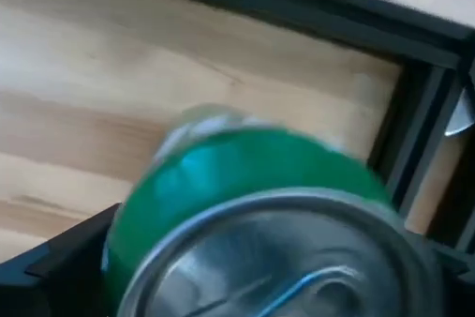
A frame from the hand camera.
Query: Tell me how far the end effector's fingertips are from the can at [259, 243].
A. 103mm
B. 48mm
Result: B. 48mm
